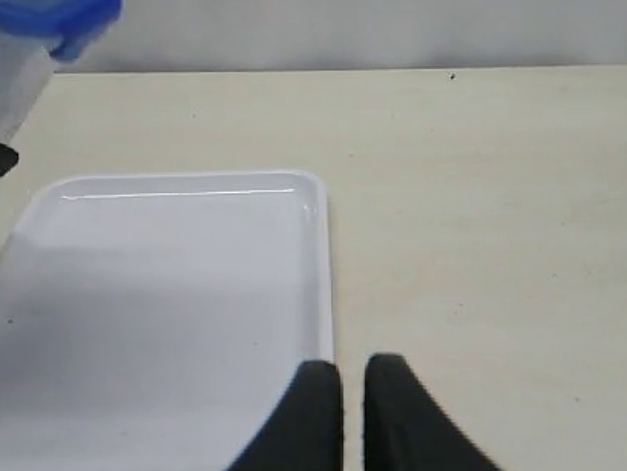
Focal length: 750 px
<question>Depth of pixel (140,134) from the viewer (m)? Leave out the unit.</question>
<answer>0.611</answer>
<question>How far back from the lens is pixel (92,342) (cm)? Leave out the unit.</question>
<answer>40.9</answer>
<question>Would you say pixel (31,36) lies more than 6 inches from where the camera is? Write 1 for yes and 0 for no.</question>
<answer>1</answer>
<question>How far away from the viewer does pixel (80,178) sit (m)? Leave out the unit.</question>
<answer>0.533</answer>
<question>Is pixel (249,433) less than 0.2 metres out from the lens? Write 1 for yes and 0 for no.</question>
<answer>0</answer>
